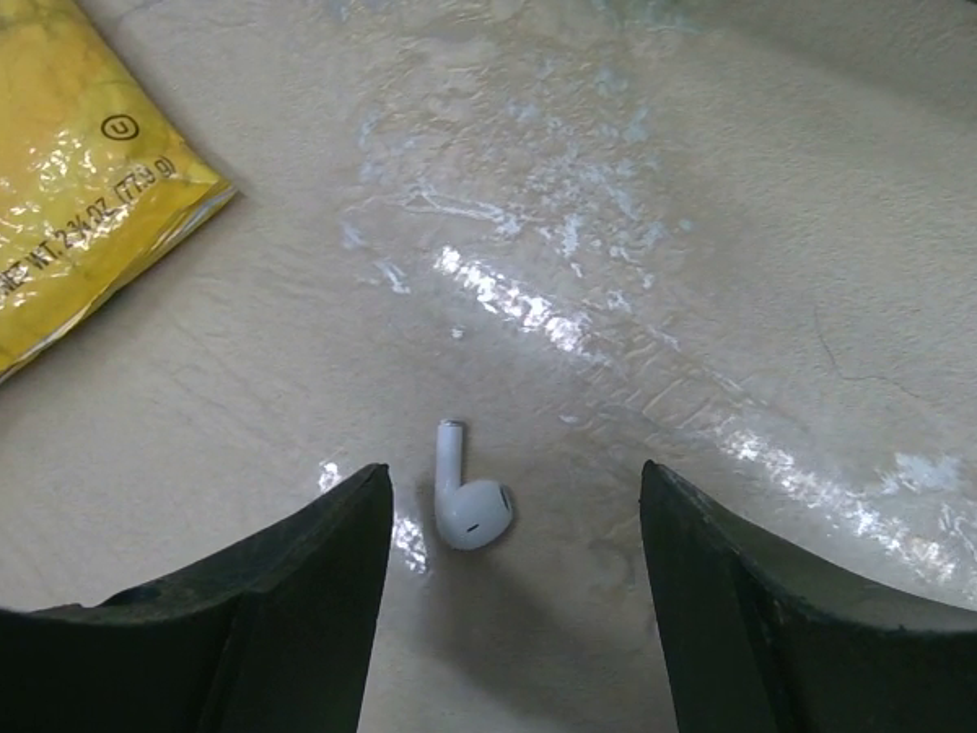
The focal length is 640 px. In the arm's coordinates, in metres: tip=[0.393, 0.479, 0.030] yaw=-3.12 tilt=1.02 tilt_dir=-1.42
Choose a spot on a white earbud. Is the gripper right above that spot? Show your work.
White earbud: at (473, 512)
Going straight down, the gripper lands at: (523, 478)
Offset right in the image ~ -0.012 m
Offset up in the image ~ -0.009 m
Image right, in the arm's axes = (cos(yaw), sin(yaw)) = (cos(-3.12), sin(-3.12)) = (-1.000, -0.022)
Image up, in the arm's axes = (-sin(yaw), cos(yaw)) = (0.022, -1.000)
Move = offset right * image right + offset up * image up = -0.012 * (-1.000, -0.022) + (-0.009) * (0.022, -1.000) = (0.012, 0.009) m
Target = tip + move = (0.393, 0.479) + (0.012, 0.009) = (0.405, 0.488) m
Distance to move = sqrt(0.012**2 + 0.009**2) = 0.015 m
Lined up (within 0.02 m)? 0.015 < 0.02, so yes
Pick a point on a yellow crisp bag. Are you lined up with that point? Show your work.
Yellow crisp bag: at (96, 188)
Going straight down, the gripper lands at: (523, 478)
Offset right in the image ~ -0.107 m
Offset up in the image ~ 0.073 m
Image right, in the arm's axes = (cos(yaw), sin(yaw)) = (cos(-3.12), sin(-3.12)) = (-1.000, -0.022)
Image up, in the arm's axes = (-sin(yaw), cos(yaw)) = (0.022, -1.000)
Move = offset right * image right + offset up * image up = -0.107 * (-1.000, -0.022) + 0.073 * (0.022, -1.000) = (0.109, -0.071) m
Target = tip + move = (0.393, 0.479) + (0.109, -0.071) = (0.502, 0.408) m
Distance to move = sqrt(0.109**2 + (-0.071)**2) = 0.130 m
Lined up (within 0.02 m)? 0.130 >= 0.02, so no
